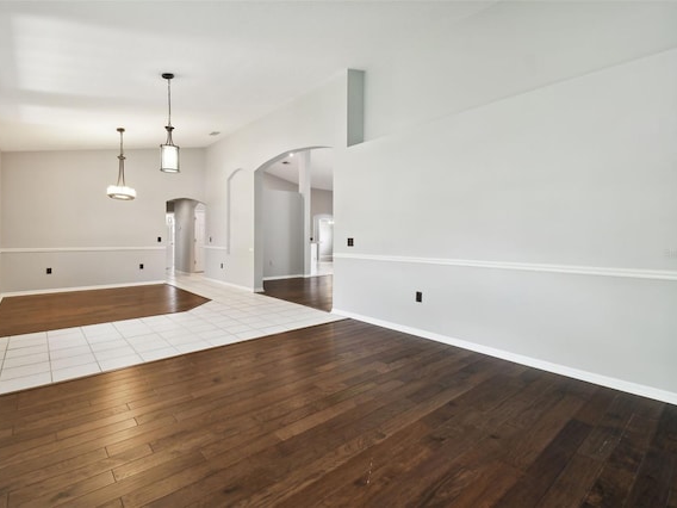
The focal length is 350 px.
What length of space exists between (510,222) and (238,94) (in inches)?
167

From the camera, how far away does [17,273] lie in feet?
21.9

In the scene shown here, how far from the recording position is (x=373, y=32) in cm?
390

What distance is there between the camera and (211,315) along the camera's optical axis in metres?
5.04

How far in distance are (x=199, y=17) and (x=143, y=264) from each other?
6.40 metres

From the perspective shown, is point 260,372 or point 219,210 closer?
point 260,372

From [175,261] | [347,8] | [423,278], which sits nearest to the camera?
[347,8]

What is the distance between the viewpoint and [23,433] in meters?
2.00

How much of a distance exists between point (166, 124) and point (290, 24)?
146 inches

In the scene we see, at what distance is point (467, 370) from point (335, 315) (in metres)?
2.28

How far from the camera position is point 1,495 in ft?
4.95

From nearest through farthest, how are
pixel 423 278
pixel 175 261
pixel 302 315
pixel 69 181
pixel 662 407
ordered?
1. pixel 662 407
2. pixel 423 278
3. pixel 302 315
4. pixel 69 181
5. pixel 175 261

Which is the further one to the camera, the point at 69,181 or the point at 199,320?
the point at 69,181

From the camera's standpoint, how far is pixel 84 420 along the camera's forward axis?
2162 mm

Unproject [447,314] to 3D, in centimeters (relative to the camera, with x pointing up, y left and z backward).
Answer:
(-65, -117, -386)

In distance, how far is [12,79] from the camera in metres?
3.84

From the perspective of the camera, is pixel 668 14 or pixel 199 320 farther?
pixel 199 320

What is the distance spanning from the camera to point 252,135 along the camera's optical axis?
693 centimetres

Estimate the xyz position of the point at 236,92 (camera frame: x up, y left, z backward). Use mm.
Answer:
(2405, 1525, -5187)

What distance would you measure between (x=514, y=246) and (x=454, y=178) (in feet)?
3.03

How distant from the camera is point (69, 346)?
3552 millimetres

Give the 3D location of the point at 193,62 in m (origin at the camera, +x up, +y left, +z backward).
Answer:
(2.25, 1.71, -4.07)

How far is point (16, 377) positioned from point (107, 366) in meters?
0.64
